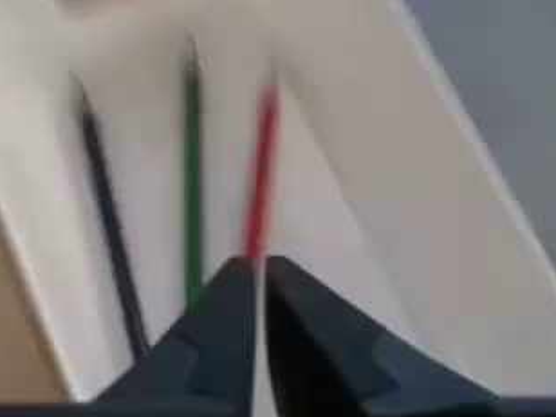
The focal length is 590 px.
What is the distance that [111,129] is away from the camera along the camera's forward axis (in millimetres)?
229

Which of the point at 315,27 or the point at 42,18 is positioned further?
the point at 315,27

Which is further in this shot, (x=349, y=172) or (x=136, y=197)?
(x=349, y=172)

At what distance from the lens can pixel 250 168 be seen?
0.241m

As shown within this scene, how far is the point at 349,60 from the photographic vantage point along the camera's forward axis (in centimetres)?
21.7

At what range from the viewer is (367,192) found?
247 millimetres

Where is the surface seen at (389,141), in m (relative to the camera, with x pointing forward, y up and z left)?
(0.220, 0.025, -0.040)

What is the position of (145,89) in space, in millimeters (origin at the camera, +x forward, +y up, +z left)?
(233, 49, 54)

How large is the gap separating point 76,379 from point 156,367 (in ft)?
0.513

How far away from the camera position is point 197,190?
0.233 meters

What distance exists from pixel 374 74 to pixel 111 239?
0.376 feet

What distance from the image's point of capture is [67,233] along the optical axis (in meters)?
0.215

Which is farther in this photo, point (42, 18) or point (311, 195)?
point (311, 195)

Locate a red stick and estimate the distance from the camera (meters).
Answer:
[257, 188], 0.240 meters

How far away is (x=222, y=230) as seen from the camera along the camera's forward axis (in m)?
0.232

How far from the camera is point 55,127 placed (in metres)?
0.222

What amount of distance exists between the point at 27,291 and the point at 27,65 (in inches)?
3.21

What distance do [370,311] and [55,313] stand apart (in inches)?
4.85
